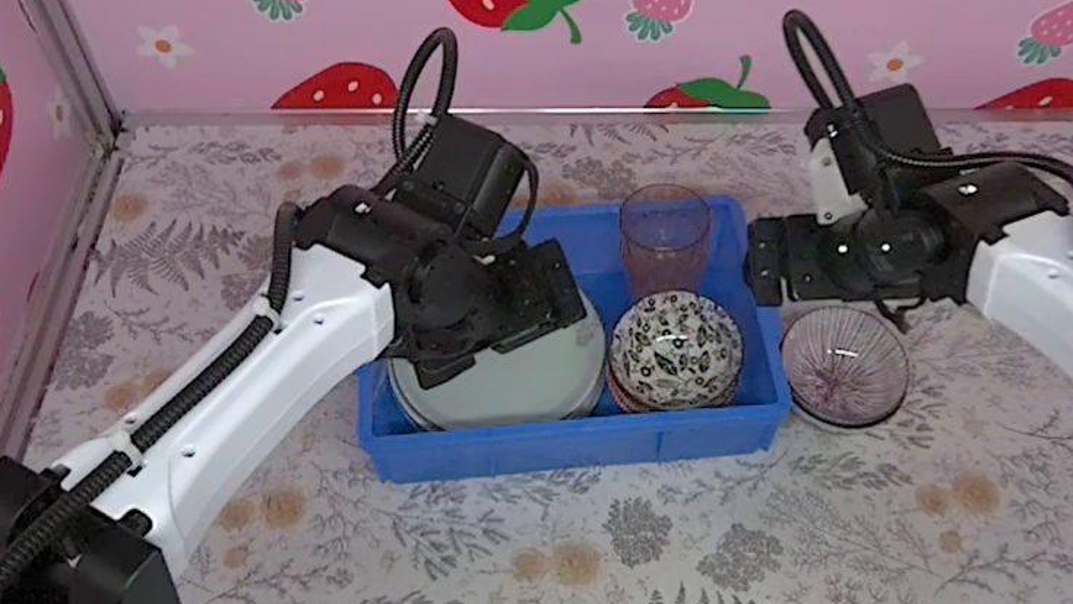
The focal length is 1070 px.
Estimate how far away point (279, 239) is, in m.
0.561
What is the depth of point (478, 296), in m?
0.702
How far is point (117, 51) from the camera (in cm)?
119.8
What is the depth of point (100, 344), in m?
1.049
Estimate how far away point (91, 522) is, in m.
0.472
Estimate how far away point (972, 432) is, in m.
0.989
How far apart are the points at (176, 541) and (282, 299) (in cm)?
13.1
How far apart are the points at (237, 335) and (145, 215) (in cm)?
70.1
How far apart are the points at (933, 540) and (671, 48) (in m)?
0.585
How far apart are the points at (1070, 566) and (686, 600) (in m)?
0.329
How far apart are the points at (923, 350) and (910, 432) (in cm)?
9.6
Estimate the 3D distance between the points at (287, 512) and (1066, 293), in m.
0.667
